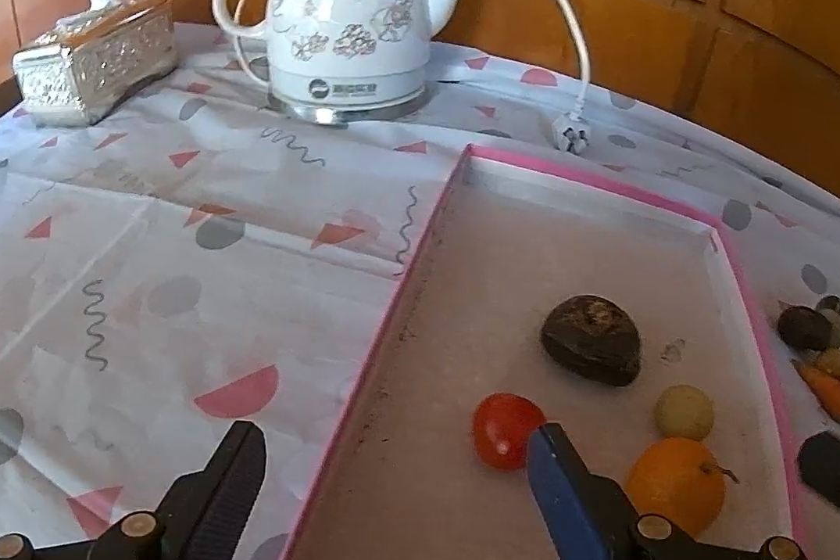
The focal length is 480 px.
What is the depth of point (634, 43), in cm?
40.2
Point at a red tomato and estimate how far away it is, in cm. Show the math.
Location: (504, 432)
Edge pixels: (486, 465), (519, 395)
Size in the image = √((519 − 486)² + (465 − 395)²) = 77 px
Real size ≈ 2.8 cm
Distance from the camera = focal length × real size ÷ size in the image = 480 × 2.8 ÷ 77 = 17.5 cm
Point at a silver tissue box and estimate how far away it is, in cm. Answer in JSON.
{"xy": [94, 67], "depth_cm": 36.3}
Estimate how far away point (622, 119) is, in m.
0.422
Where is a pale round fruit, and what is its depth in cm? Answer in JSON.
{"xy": [684, 412], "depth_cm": 17.3}
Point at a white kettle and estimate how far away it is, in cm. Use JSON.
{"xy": [352, 20], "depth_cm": 32.2}
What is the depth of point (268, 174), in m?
0.310
